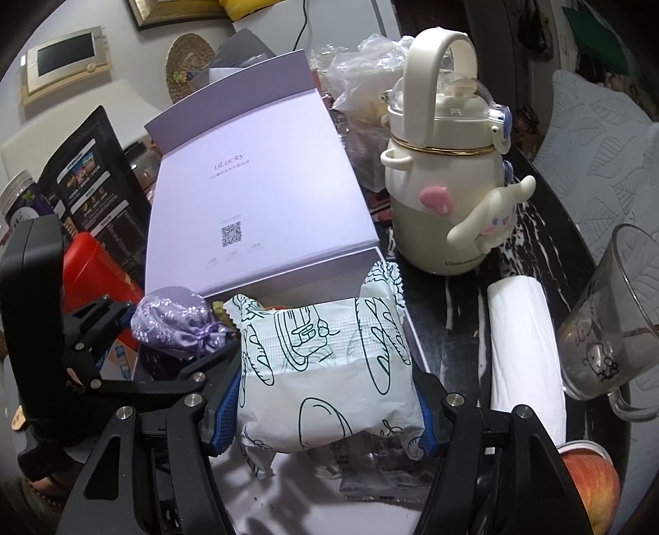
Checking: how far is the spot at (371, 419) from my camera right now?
~68 mm
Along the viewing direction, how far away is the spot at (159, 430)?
~60 mm
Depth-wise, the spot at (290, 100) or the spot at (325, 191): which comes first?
the spot at (325, 191)
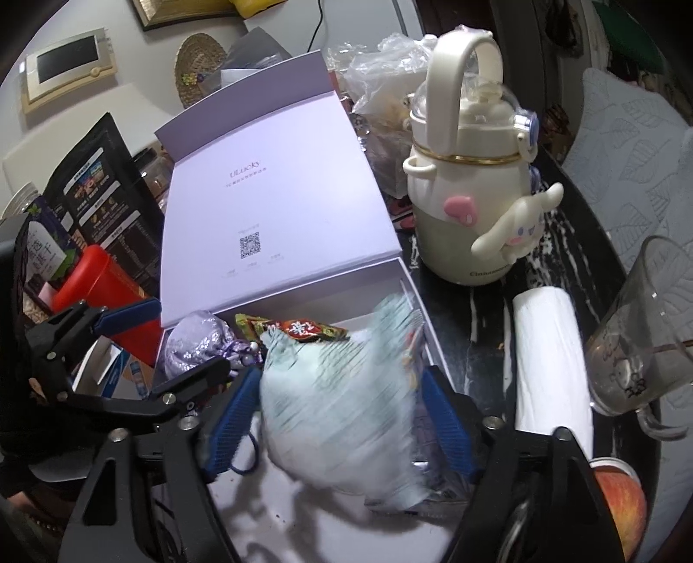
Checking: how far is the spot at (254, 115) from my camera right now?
~248 mm
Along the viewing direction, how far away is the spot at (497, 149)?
~117 mm
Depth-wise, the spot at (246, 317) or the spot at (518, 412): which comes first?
the spot at (518, 412)
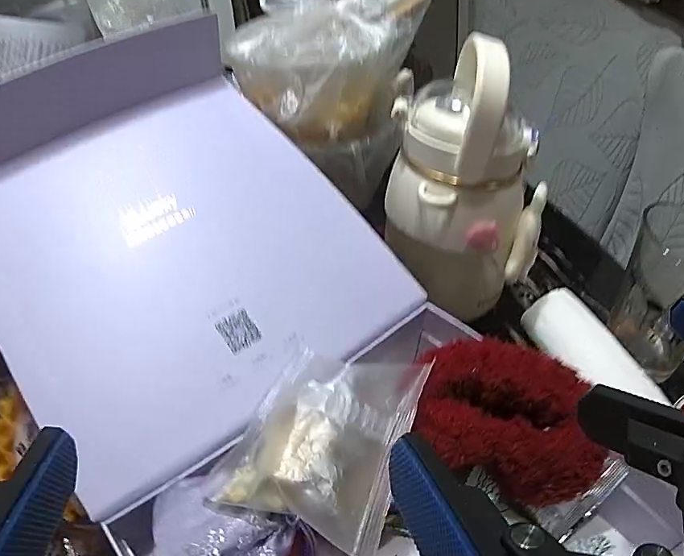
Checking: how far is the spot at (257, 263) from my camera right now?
~272 mm
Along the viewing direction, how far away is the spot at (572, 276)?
~415 mm
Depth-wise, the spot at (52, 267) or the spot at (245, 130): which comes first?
the spot at (52, 267)
